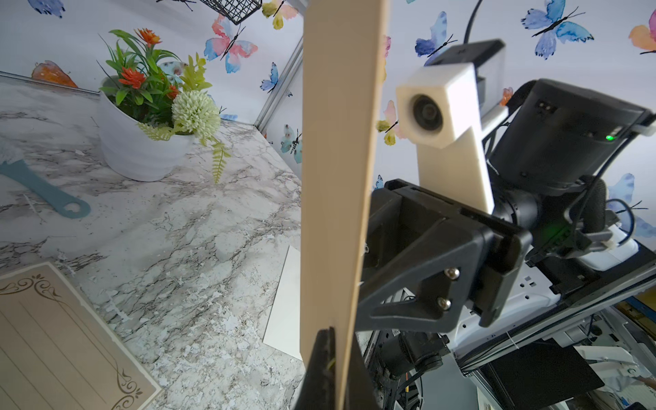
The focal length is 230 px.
The camera sees the surface at (277, 284) at a depth of forty-six centimetres.
From the camera's viewpoint, the farther of the surface at (517, 206) and the surface at (566, 140) is the surface at (517, 206).
Along the camera's viewing axis, the surface at (230, 348) is thirty-three centimetres out.
Comparing the surface at (560, 134) and the surface at (199, 267), the smaller distance from the camera belongs to the surface at (560, 134).
The Euclidean distance from the surface at (259, 89) to the surface at (566, 140) measures eighty-three centimetres.
The 3D distance between the surface at (517, 206) and the surface at (230, 348) comes to thirty-seven centimetres.
The distance from the camera to the surface at (259, 89) comes out to seventy-nine centimetres.
Measured in 3D, the distance from the surface at (277, 284) to the surface at (560, 134) is forty-four centimetres.
